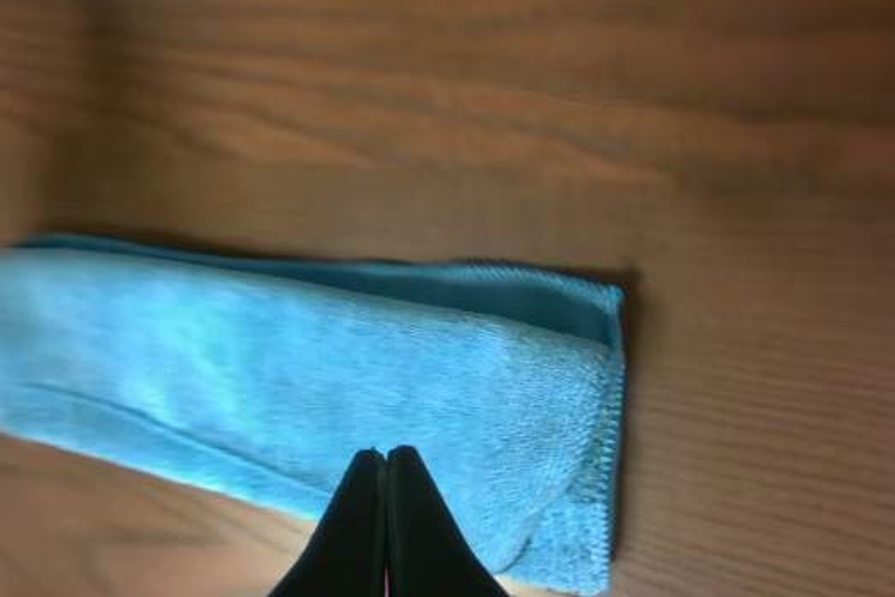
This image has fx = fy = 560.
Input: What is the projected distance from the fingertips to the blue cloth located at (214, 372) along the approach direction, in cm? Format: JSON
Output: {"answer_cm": 14}
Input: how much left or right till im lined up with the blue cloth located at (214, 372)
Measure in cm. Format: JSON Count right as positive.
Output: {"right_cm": -7}
